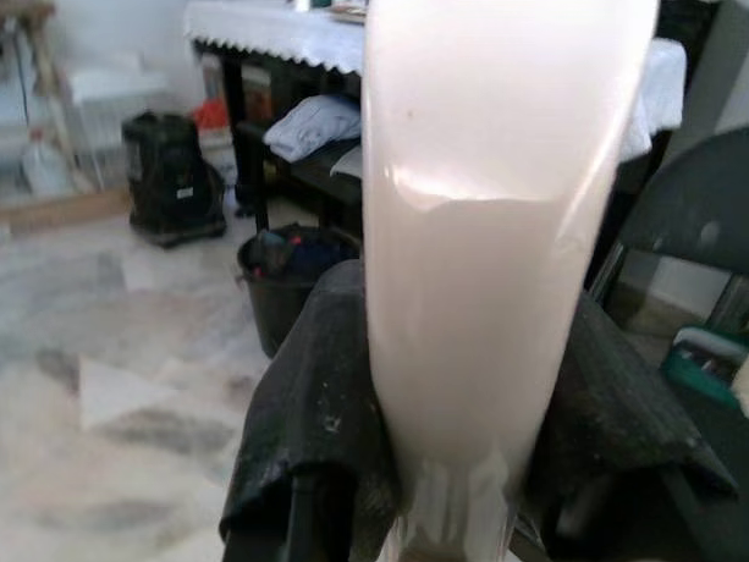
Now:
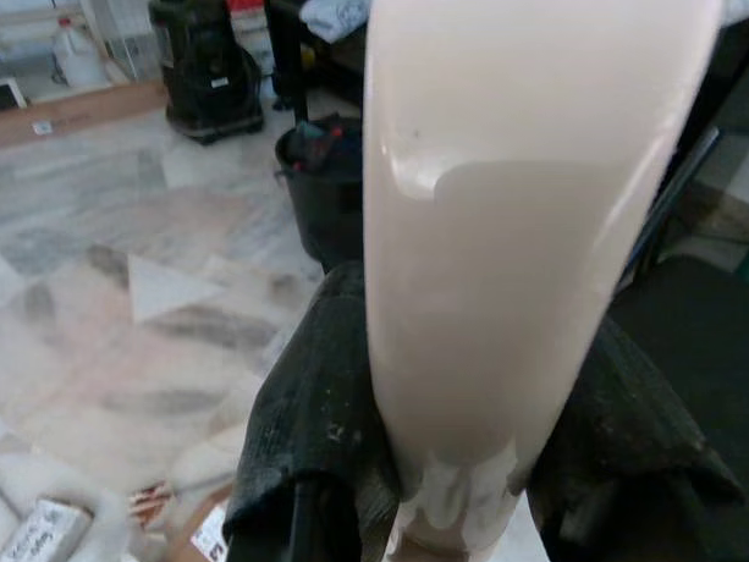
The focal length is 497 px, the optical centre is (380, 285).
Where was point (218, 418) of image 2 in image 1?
[168, 533]
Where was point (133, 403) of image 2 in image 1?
[75, 518]
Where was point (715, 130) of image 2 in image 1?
[620, 245]
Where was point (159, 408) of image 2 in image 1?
[104, 522]
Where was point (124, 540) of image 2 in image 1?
out of view
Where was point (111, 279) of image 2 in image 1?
[60, 383]
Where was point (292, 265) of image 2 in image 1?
[250, 367]
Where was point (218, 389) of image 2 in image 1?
[169, 497]
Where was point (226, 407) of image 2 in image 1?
[178, 519]
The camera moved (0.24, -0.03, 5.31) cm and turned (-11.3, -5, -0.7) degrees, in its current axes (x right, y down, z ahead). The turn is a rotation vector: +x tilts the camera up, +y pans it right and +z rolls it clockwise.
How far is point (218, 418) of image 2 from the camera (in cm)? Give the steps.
Same point in image 1: (168, 533)
Lens distortion: small
With the camera's turn undone = (168, 533) rotated by (11.3, 5, 0.7) degrees = (228, 413)
Parallax in x = 228 - 218 = 10 px
Pixels from centre = 228 - 380 = -152 px
Depth = (focal length * move right - pixels from centre * move ahead) / parallax = (497 * 0.24 - (-152) * 5.31) / 10 = (119.28 - (-807.12)) / 10 = 926.4 / 10 = 92.6 cm
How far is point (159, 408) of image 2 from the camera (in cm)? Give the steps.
Same point in image 1: (104, 522)
Lens distortion: small
With the camera's turn undone = (104, 522) rotated by (11.3, 5, 0.7) degrees = (172, 401)
Parallax in x = 172 - 159 = 13 px
Pixels from centre = 172 - 380 = -208 px
Depth = (focal length * move right - pixels from centre * move ahead) / parallax = (497 * 0.24 - (-208) * 5.31) / 13 = (119.28 - (-1104.48)) / 13 = 1223.76 / 13 = 94.1 cm
